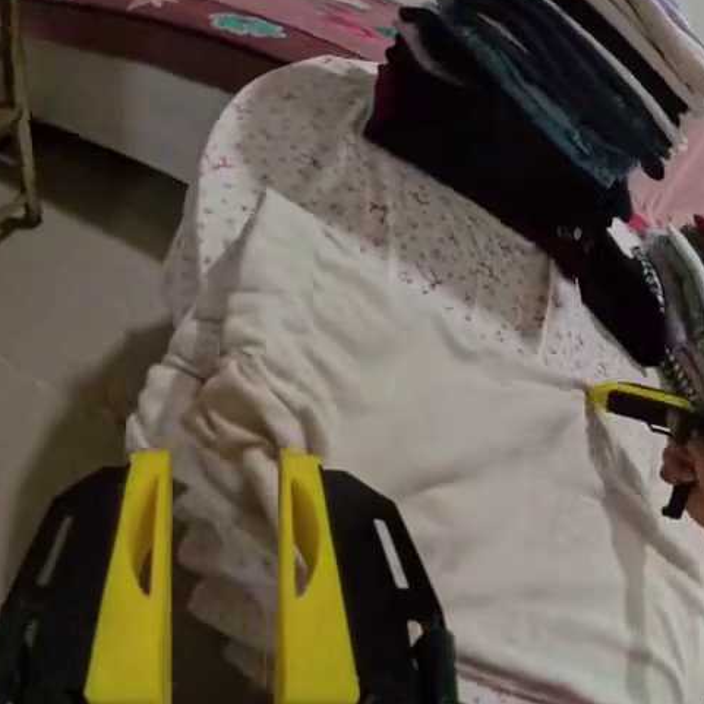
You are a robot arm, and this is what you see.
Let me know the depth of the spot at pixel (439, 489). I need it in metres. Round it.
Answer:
Looks like 0.34 meters.
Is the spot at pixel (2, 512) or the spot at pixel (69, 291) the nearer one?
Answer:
It's the spot at pixel (2, 512).
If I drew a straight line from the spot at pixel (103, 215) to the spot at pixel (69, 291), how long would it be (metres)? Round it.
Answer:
Best guess: 0.37 meters.
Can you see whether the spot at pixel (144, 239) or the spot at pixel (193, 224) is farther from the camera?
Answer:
It's the spot at pixel (144, 239).
